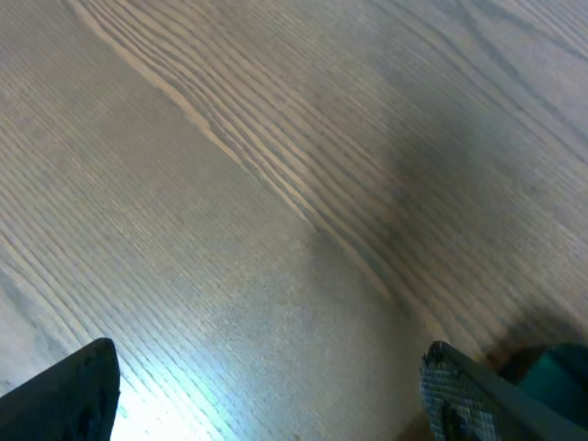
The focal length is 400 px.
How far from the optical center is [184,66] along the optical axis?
34.1cm

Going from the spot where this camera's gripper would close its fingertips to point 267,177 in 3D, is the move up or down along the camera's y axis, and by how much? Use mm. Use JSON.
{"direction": "up", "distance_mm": 69}

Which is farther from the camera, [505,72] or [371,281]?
[505,72]

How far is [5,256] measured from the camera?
11.45 inches

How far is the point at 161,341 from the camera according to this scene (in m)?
0.28

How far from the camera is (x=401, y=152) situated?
336 millimetres

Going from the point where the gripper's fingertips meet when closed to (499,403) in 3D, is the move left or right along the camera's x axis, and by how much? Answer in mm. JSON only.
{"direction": "right", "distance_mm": 40}

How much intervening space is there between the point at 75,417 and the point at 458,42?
403mm

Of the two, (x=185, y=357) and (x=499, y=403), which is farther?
(x=185, y=357)

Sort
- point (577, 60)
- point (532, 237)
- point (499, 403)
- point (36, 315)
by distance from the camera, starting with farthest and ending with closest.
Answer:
point (577, 60) > point (532, 237) > point (36, 315) > point (499, 403)

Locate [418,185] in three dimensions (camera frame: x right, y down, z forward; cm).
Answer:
(10.0, -2.8, 33.0)

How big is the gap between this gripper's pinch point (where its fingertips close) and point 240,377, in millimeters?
207

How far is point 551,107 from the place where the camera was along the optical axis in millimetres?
358

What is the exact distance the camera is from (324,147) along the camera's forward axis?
332mm

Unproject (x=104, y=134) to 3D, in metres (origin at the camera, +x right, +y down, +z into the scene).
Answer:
(-0.157, -0.072, 0.320)

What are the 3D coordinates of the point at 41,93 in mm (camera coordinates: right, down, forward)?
(-216, -108, 325)

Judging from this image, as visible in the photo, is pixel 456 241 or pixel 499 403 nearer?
pixel 499 403

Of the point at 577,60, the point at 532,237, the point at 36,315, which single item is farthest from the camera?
the point at 577,60

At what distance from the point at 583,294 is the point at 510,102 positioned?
6.64 inches

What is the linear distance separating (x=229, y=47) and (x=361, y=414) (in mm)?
316

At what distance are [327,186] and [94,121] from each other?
0.20m

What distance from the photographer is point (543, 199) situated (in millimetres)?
335

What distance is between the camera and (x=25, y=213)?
0.983ft

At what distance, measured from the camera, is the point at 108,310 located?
28.7 cm

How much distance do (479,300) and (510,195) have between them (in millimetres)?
92

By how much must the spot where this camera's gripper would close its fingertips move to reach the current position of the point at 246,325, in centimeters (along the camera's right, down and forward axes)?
(-2.9, 4.3, 19.8)

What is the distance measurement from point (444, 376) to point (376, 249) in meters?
0.23
